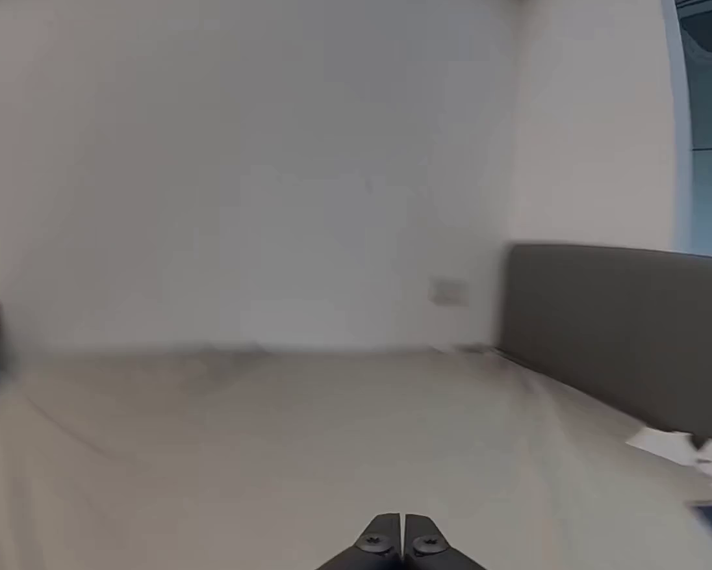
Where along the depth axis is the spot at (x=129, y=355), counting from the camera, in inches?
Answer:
50.6 inches
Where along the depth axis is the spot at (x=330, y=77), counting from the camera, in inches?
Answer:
54.5 inches
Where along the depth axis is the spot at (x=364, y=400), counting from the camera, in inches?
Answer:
41.4 inches
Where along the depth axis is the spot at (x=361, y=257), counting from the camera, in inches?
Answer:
57.7 inches
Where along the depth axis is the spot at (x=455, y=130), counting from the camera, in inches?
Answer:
59.7 inches
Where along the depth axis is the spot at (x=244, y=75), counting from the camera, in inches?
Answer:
51.6 inches
